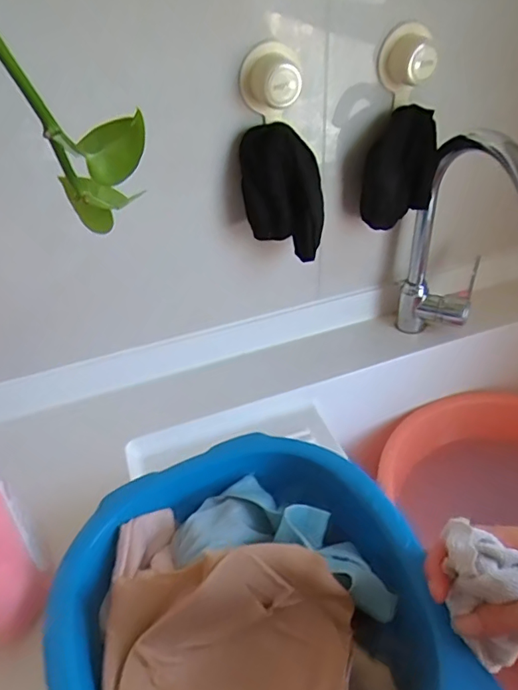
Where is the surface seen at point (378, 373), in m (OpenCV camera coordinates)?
(0.169, 0.040, 0.704)

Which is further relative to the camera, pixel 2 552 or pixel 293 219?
pixel 293 219

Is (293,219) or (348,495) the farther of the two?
(293,219)

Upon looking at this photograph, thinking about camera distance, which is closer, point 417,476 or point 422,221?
point 422,221

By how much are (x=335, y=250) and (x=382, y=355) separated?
20.6 cm

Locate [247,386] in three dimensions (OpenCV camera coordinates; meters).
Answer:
(-0.018, 0.063, 0.752)

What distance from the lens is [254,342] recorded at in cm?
72.2

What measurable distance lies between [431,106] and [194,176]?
28.0 centimetres

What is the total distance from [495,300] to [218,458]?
0.643 m

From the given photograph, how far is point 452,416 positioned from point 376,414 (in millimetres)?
140

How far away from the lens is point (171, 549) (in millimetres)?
420

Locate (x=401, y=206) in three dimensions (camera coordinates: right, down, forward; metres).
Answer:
(0.180, -0.175, 0.629)

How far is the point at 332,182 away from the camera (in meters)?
0.602

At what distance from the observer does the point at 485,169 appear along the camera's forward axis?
591mm

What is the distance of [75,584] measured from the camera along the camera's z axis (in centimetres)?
38.3

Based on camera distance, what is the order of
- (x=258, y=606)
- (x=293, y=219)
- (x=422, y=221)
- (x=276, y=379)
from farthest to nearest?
(x=276, y=379) → (x=422, y=221) → (x=293, y=219) → (x=258, y=606)

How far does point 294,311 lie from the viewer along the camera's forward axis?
0.732 m

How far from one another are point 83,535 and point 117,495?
42 mm

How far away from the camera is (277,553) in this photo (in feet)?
1.112

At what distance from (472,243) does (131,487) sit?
2.079 feet

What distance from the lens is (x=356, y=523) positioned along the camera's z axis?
1.339ft

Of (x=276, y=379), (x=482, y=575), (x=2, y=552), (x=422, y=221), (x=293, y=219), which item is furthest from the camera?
(x=276, y=379)

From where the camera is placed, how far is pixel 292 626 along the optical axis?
35.2 cm
